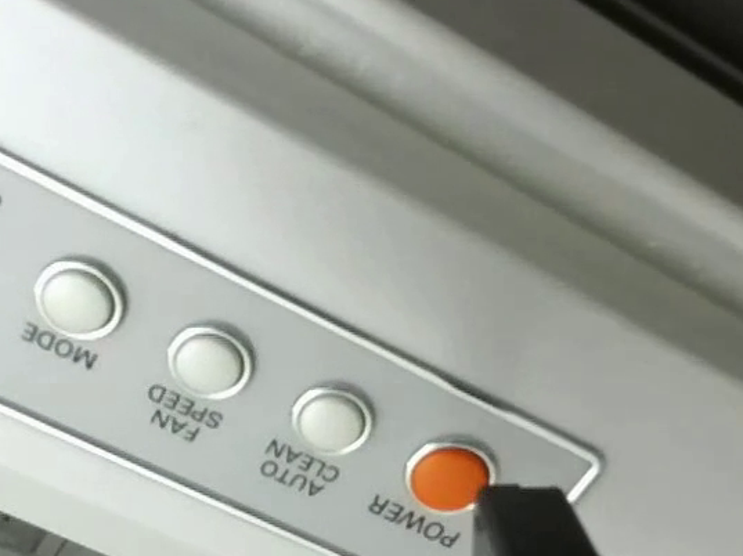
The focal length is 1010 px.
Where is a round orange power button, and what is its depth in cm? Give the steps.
Position in the image: (448, 475)
Edge pixels: (406, 477), (493, 477)
Size in the image = 493 - 406 = 87 px
Actual size: about 1.7 cm
Distance = focal length * actual size / size in the image = 1010 * 1.7 / 87 = 19.7 cm
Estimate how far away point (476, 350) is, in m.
0.18
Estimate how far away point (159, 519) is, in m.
0.20
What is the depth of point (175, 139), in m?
0.16
